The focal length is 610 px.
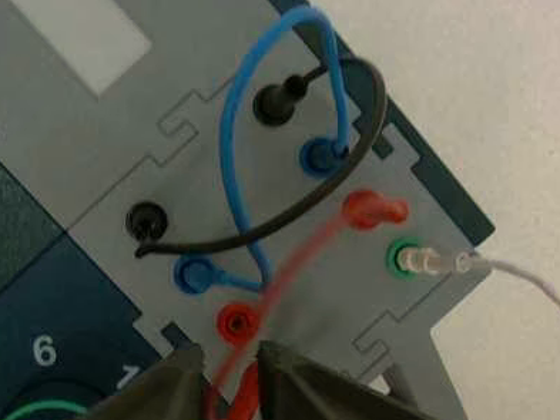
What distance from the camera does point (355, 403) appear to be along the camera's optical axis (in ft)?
0.326

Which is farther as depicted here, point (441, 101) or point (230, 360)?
point (441, 101)

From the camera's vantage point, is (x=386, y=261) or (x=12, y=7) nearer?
(x=12, y=7)

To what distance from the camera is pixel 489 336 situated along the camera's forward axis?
0.321m

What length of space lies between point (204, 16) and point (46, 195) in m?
0.077

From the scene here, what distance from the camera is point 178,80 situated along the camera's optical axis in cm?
19.7

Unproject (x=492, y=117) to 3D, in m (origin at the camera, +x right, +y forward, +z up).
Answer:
(0.101, 0.316, 0.044)

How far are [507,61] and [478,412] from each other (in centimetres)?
17.5

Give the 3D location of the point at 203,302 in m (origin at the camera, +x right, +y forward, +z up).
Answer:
(-0.026, 0.200, -0.031)

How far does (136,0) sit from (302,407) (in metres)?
0.145

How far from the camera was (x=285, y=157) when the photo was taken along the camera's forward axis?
204 millimetres

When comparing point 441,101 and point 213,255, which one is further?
point 441,101

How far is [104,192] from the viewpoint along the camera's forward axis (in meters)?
0.192

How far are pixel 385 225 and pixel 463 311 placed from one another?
12.8cm

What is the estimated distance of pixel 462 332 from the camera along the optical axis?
31.8 cm

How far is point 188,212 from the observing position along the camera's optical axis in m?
0.198

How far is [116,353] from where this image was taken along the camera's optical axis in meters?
0.194
